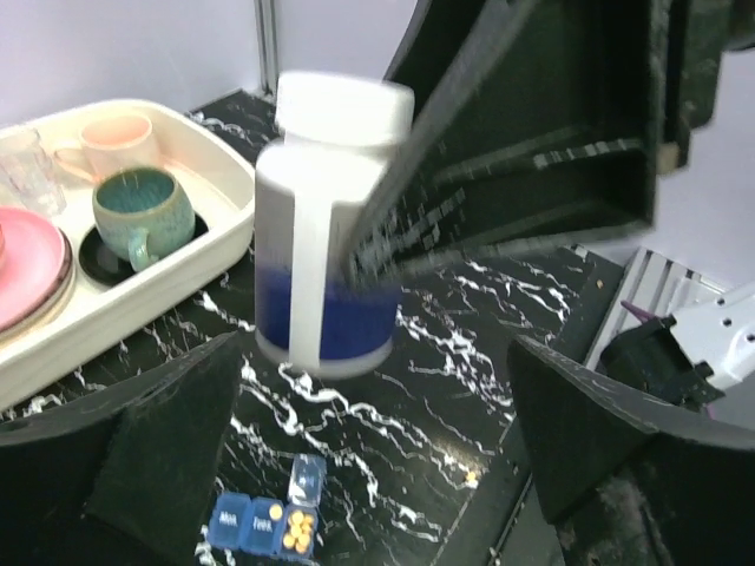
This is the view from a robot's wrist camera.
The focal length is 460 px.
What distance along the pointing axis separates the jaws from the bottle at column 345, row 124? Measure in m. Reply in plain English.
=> The bottle is 0.028 m ahead.
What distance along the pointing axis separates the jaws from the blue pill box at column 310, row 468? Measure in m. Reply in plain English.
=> The blue pill box at column 310, row 468 is 0.056 m ahead.
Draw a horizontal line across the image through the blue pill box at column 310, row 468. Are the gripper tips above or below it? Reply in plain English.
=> The gripper tips appear above the blue pill box at column 310, row 468 in the image.
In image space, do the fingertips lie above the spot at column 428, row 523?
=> Yes.
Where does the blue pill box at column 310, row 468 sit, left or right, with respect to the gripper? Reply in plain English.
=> Easy: left.
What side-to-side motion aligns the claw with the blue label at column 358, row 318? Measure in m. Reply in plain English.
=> About 0.005 m to the left, I think.
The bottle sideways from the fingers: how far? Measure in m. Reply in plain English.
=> Should be 0.007 m to the left.
